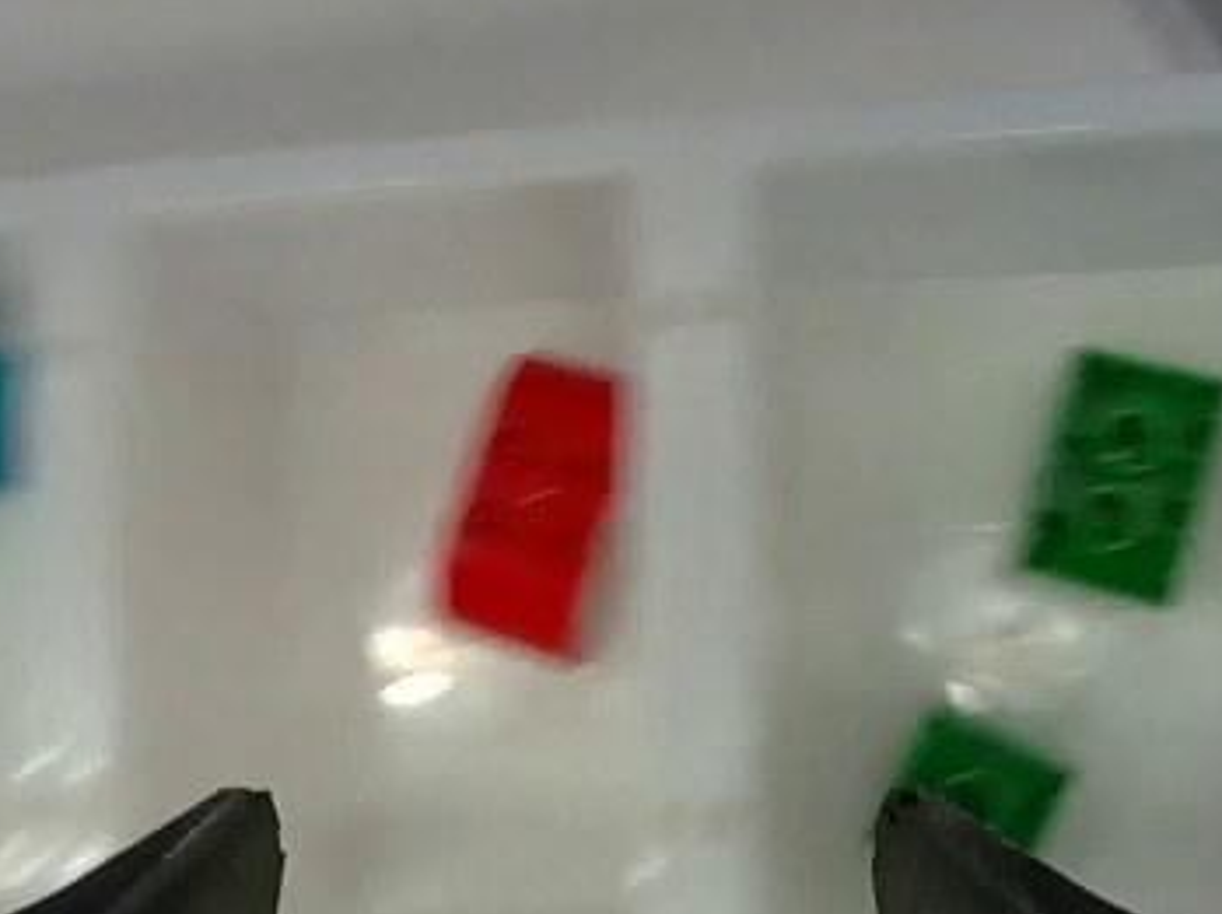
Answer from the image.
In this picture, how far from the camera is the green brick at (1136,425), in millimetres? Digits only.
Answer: 290
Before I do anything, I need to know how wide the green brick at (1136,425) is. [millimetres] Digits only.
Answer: 32
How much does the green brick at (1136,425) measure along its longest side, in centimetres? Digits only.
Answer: 4.8
